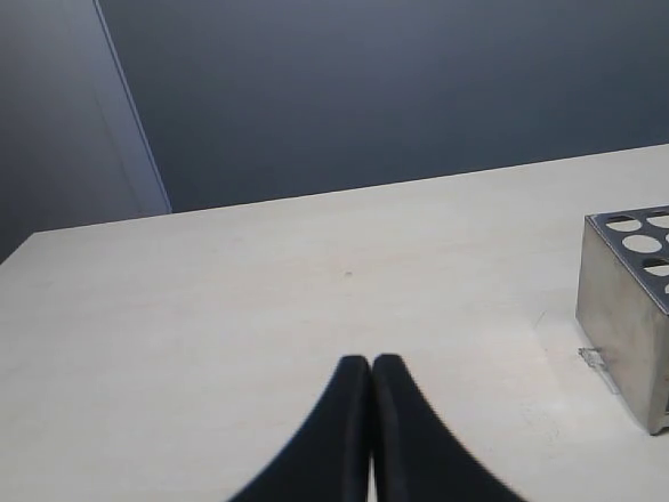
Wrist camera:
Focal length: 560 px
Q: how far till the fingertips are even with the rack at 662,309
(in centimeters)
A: 17.2 centimeters
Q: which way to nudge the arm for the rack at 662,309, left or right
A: Right
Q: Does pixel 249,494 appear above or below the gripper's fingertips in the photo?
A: Below
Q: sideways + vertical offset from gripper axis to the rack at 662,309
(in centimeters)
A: Right 15.8 centimeters, down 6.5 centimeters
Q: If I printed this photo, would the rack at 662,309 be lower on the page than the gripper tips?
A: No
